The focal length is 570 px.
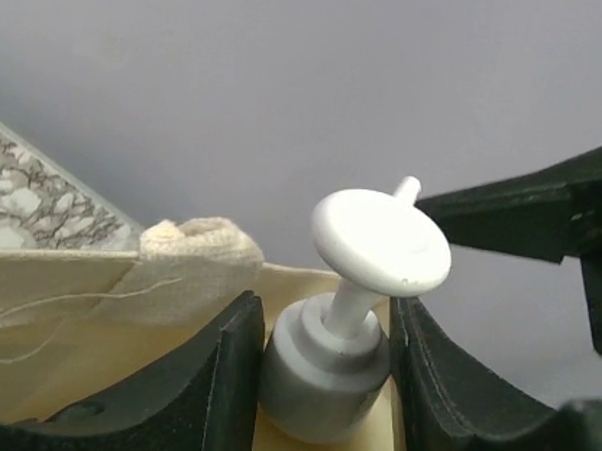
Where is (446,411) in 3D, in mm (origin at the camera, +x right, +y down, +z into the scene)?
(19, 24, 72)

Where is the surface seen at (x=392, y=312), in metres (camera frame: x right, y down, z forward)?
(0.021, 0.020, 0.125)

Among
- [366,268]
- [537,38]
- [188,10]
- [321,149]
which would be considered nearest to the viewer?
[366,268]

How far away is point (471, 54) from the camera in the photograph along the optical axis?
16.28 inches

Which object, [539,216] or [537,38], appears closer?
[539,216]

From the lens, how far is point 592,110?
418 mm

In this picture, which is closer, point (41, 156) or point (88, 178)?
point (41, 156)

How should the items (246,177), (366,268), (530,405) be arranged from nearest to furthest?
(530,405) → (366,268) → (246,177)

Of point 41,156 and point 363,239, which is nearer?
point 363,239

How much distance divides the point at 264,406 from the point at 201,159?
405 mm

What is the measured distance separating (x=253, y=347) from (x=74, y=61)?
1.416 feet

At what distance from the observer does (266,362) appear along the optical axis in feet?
0.442

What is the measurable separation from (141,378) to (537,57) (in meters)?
0.399

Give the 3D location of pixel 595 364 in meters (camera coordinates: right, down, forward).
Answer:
(0.330, 0.157, 0.602)

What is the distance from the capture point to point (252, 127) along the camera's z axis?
1.617 feet

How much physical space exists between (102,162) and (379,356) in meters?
0.460

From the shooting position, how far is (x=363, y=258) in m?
0.107

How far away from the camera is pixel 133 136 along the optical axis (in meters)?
0.519

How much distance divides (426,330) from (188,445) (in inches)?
2.05

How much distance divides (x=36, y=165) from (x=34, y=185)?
2.2 centimetres

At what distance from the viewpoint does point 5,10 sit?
46.9cm

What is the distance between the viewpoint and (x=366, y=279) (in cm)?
10.7

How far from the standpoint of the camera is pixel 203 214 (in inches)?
22.13
